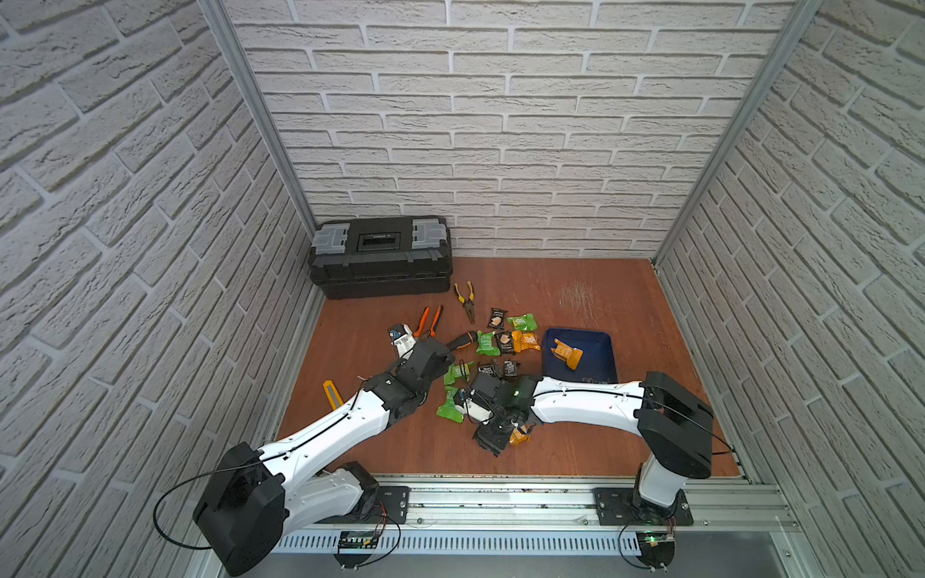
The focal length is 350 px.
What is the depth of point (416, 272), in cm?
103.5
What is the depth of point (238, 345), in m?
0.808
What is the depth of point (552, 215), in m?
1.132
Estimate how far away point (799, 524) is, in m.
0.738
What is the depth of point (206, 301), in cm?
71.1
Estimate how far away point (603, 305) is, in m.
1.113
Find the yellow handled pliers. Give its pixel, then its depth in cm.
(472, 294), 111.5 cm
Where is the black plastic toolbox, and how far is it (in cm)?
(371, 256), 98.9 cm
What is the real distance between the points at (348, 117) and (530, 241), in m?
0.681
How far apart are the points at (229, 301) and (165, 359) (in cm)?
19.1
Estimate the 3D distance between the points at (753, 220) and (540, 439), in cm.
74.3
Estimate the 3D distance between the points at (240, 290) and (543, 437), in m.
0.802
